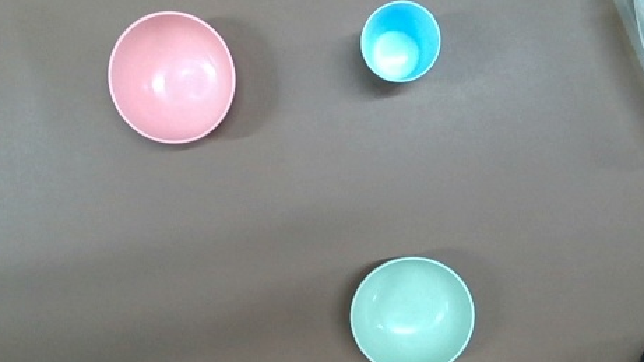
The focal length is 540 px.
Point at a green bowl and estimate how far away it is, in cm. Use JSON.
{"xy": [414, 305], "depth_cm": 63.8}
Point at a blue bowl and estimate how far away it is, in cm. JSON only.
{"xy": [401, 35], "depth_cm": 59.1}
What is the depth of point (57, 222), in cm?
64.4
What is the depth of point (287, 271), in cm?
64.1
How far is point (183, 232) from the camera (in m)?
0.64
